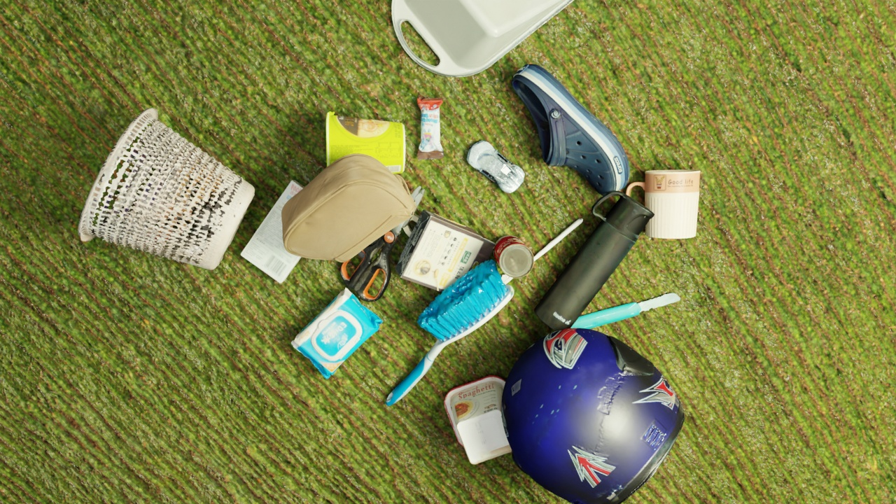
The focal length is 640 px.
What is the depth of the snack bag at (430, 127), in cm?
105.4
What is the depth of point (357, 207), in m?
0.93
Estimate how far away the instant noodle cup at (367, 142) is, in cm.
102.6
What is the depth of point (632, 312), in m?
1.10
